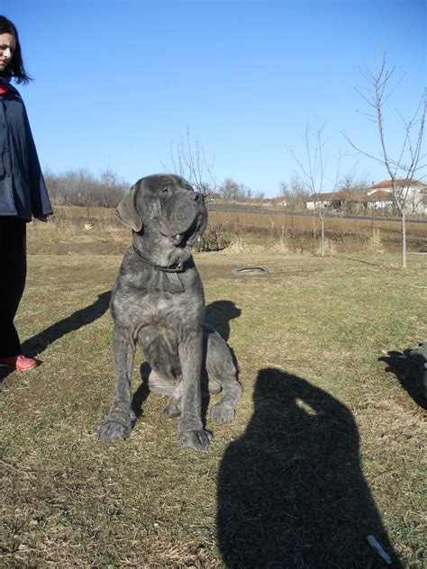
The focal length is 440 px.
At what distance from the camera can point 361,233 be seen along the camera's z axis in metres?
19.9

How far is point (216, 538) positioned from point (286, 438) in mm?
972

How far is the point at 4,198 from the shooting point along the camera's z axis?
11.8 ft

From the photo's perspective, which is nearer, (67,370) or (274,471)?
(274,471)

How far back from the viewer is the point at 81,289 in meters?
7.60

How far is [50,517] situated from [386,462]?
1.81 metres

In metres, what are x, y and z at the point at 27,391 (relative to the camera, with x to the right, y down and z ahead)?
(-1.50, 0.86, 3.58)

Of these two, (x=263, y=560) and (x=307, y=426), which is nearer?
(x=263, y=560)

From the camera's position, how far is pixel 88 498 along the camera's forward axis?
2.24 m

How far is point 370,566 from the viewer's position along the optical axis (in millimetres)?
1814

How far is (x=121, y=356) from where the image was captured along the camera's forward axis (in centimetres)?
294

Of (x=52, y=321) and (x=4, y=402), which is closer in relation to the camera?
(x=4, y=402)

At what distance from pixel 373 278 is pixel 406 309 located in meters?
1.95

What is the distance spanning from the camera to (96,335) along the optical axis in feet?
16.6

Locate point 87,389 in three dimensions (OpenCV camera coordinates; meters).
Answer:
(-1.03, 0.86, 3.63)

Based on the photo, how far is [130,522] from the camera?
6.78 feet

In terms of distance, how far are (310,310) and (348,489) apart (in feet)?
12.4

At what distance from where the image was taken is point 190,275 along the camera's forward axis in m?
2.94

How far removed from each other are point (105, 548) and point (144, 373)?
2.11 meters

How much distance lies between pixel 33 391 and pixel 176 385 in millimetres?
1200

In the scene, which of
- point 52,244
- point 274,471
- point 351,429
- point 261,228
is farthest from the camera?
point 261,228

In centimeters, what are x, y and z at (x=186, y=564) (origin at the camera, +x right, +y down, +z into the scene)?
(-11, 115, 183)

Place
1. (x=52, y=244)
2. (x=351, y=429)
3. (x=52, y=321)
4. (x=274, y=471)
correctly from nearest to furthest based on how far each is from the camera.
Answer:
(x=274, y=471) → (x=351, y=429) → (x=52, y=321) → (x=52, y=244)
